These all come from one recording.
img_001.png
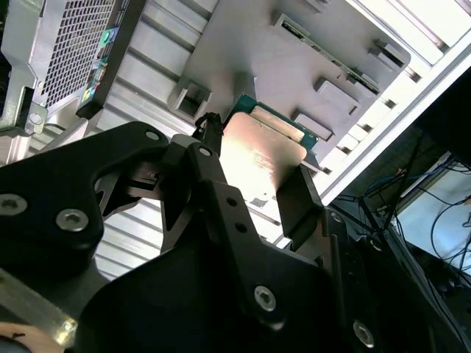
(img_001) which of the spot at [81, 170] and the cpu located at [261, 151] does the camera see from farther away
the cpu located at [261, 151]
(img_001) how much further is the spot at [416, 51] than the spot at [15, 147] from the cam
11.0cm
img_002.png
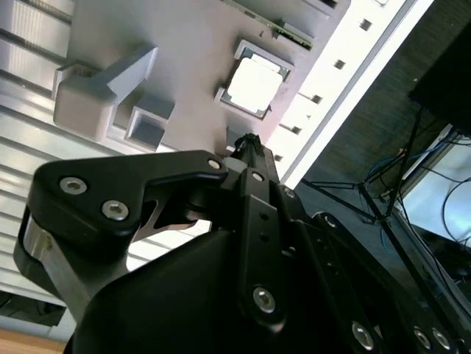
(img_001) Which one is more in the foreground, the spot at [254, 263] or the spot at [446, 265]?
the spot at [254, 263]
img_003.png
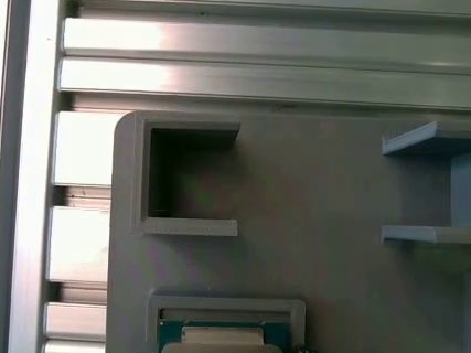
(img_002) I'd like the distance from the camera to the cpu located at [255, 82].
27.5cm
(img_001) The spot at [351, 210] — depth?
139.8cm
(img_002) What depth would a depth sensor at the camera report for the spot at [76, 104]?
15.8cm
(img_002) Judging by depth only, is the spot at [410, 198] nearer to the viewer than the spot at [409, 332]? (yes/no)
no
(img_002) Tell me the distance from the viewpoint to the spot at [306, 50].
25.2cm
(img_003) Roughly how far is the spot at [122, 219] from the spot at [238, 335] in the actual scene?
6.3cm
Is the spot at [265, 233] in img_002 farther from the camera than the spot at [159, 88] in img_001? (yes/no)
no
